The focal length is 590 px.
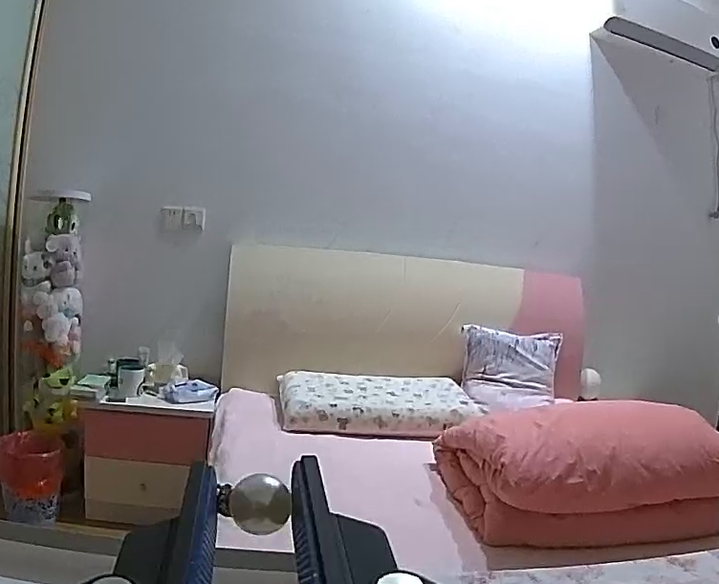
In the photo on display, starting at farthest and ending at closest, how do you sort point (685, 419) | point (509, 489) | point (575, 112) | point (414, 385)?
point (575, 112) > point (414, 385) > point (685, 419) > point (509, 489)

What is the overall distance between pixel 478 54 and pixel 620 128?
752 millimetres

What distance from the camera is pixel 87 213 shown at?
2.08 m

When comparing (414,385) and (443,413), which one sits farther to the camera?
(414,385)

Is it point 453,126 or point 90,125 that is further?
point 453,126

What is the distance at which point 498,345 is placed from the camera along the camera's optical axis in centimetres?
219.1

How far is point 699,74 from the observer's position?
259.6 cm

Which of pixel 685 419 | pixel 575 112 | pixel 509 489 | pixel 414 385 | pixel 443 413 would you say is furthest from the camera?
pixel 575 112

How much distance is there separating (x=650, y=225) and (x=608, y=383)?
0.75 m

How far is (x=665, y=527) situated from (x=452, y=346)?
4.021 feet

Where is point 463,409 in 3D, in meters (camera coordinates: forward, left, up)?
(1.877, -0.343, -0.374)

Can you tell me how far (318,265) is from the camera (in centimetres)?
218.9

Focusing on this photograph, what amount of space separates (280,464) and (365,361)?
0.78m

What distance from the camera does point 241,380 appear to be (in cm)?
212.5

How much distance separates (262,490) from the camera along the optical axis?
11.7 centimetres

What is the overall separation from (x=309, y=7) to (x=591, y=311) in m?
1.73

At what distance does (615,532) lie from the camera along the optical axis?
1115 mm

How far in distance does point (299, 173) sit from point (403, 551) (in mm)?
1532

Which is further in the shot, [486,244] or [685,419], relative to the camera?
[486,244]

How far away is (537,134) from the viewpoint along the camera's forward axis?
240.3cm

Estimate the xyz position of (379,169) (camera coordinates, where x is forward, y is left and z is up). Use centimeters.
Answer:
(228.2, -8.4, 47.6)

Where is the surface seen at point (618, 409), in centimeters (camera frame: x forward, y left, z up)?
(133.0, -64.2, -27.2)

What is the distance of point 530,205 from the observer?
2398 millimetres
